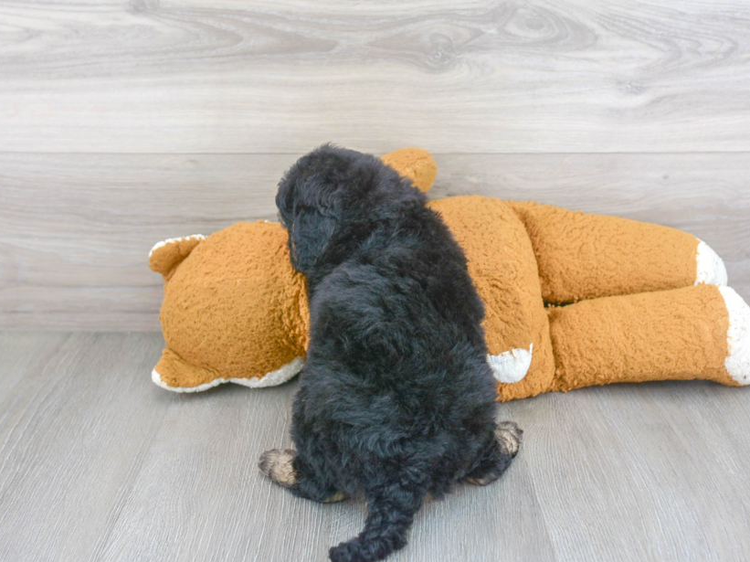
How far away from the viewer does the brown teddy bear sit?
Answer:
0.690 m
